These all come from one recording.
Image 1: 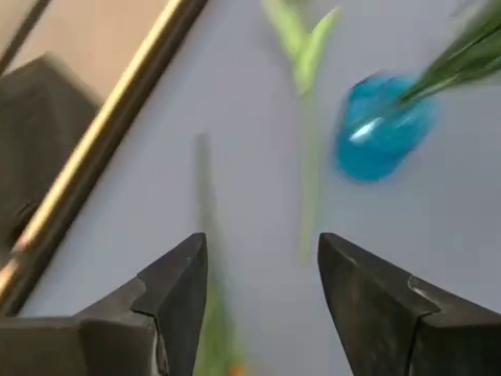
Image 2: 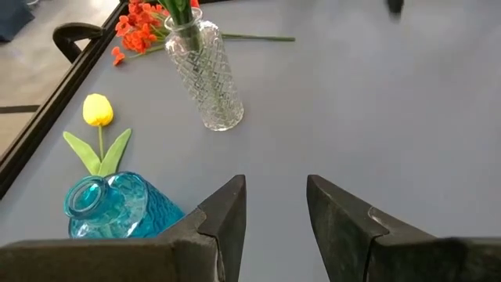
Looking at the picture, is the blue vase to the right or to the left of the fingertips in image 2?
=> left
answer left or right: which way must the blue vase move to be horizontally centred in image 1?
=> left
